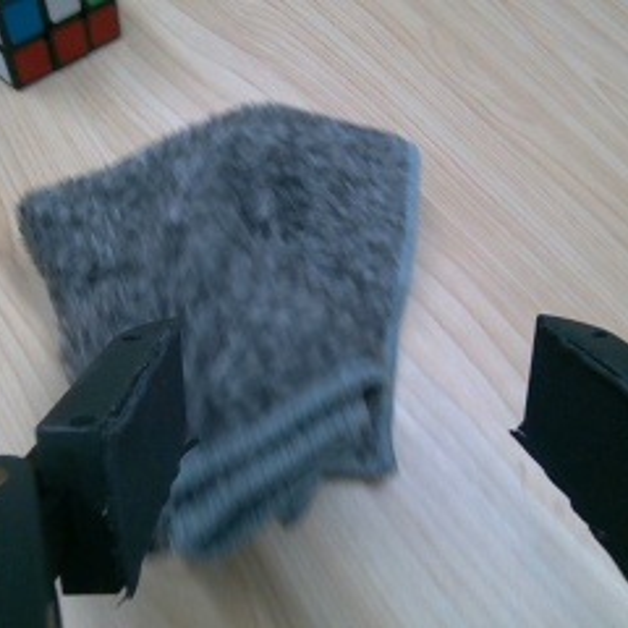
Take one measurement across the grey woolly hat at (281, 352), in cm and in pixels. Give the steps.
Actual size ≈ 11.9 cm
Opposite edges: (188, 129), (333, 477)
Apparent size = √((333 − 188)² + (477 − 129)²) = 377 px
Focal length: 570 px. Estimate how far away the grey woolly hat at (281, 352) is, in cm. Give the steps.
Distance from the camera = focal length × actual size / apparent size = 570 × 11.9 / 377 = 18.0 cm
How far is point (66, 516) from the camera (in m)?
0.068
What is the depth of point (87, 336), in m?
0.162
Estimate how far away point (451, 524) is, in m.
0.174
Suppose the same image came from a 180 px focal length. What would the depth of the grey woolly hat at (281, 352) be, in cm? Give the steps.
Distance from the camera = focal length × actual size / apparent size = 180 × 11.9 / 377 = 5.7 cm
